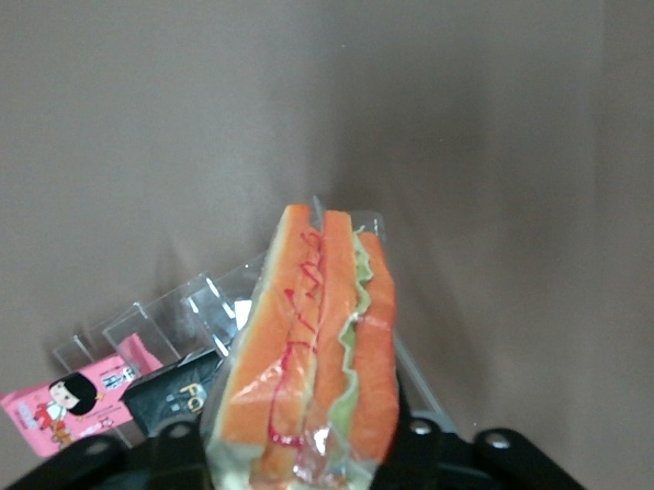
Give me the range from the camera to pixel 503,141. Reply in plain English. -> I'd say 338 mm.
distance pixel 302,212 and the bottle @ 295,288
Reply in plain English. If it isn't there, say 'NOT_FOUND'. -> NOT_FOUND
